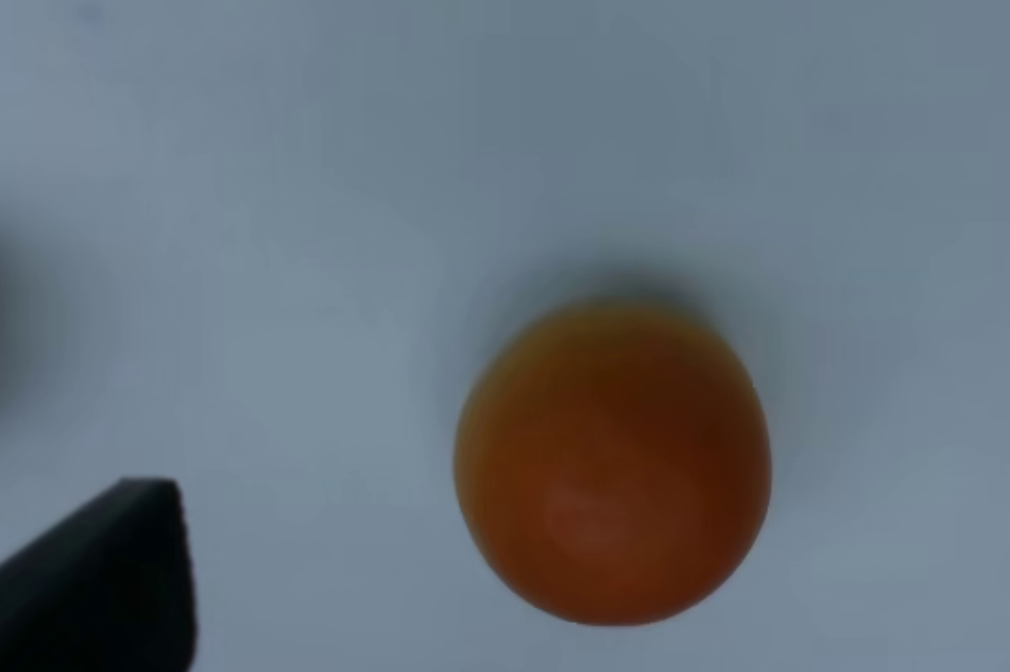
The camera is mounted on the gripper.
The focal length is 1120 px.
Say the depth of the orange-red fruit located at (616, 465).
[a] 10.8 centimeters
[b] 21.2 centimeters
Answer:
[b]
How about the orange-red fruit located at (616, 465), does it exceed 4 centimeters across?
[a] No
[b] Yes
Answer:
[b]
